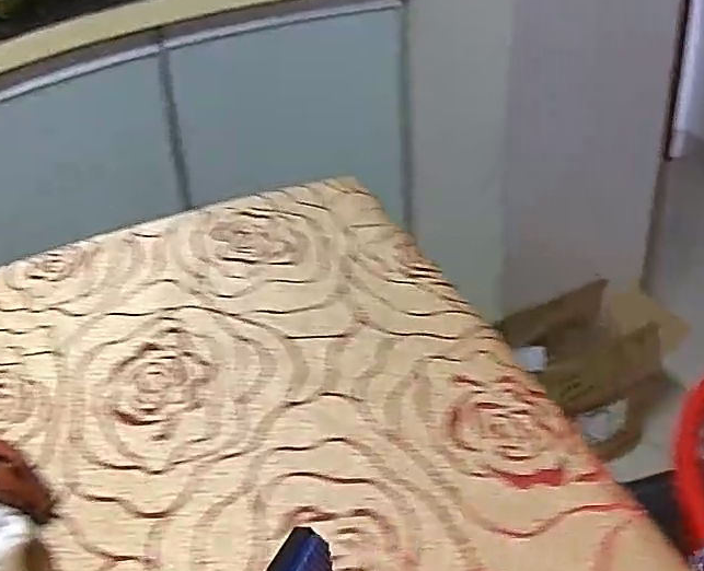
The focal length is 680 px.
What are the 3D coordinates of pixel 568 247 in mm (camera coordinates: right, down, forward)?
(342, -64, 1036)

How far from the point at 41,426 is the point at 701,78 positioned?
2365 mm

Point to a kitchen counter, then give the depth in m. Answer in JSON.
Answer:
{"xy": [20, 49], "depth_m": 0.809}

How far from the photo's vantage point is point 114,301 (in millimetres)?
394

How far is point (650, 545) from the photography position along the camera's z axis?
21.0 centimetres

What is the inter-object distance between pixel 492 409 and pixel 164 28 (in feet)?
2.665

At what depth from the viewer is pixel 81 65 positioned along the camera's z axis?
860 mm

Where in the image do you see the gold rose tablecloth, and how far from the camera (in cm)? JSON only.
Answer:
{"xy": [295, 410], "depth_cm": 29.4}

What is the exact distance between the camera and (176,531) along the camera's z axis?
0.244 m

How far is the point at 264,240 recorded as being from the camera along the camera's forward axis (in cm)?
43.5

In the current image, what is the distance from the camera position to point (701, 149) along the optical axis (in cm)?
215.2

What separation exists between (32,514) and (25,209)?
774mm

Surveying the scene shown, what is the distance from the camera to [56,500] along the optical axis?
26.3 cm

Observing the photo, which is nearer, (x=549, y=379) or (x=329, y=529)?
(x=329, y=529)

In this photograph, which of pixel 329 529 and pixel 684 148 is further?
pixel 684 148

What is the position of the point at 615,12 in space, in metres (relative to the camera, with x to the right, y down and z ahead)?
(0.346, -0.395, 0.843)

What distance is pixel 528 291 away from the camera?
3.450 ft

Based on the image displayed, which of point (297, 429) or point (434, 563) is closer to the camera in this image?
point (434, 563)

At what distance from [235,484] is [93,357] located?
0.133m

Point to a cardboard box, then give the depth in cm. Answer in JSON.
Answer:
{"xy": [598, 345], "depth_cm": 102.9}
